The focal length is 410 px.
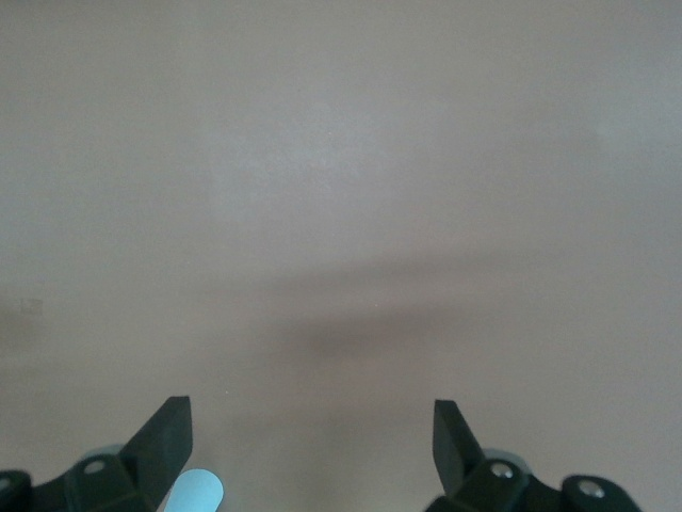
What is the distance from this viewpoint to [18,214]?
56.9cm

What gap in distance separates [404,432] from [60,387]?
0.518 metres

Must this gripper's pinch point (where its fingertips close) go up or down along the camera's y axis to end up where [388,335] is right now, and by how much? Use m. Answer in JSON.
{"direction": "down", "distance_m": 0.054}

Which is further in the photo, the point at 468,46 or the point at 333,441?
the point at 333,441

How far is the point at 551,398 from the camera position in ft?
2.050

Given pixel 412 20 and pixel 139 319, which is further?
pixel 139 319

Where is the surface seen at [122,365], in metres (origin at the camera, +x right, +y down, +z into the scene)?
(-0.326, 0.158, 0.602)

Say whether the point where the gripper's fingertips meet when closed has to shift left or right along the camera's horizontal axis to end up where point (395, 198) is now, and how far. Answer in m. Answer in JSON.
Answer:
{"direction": "right", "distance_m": 0.084}

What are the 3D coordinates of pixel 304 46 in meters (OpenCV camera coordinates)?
(-0.053, -0.283, 0.550)

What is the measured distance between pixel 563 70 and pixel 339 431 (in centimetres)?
60.8

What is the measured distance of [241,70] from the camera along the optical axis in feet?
1.810

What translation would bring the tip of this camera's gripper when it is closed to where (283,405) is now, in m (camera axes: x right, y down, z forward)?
(-0.078, 0.162, 0.452)

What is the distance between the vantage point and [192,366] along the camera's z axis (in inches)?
23.80

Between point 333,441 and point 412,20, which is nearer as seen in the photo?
point 412,20

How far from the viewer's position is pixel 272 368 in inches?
23.93

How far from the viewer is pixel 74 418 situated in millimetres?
611

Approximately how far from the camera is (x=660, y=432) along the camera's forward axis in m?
0.637

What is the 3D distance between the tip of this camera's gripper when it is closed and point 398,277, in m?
0.441

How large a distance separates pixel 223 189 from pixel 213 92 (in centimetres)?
13.0

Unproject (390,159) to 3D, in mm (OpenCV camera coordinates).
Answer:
(65, -136, 572)

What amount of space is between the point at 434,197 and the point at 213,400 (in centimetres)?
43.9

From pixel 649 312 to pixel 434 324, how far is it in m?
0.325

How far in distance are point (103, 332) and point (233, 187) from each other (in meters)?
0.285

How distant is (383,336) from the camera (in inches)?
23.83

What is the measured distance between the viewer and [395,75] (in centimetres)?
55.7
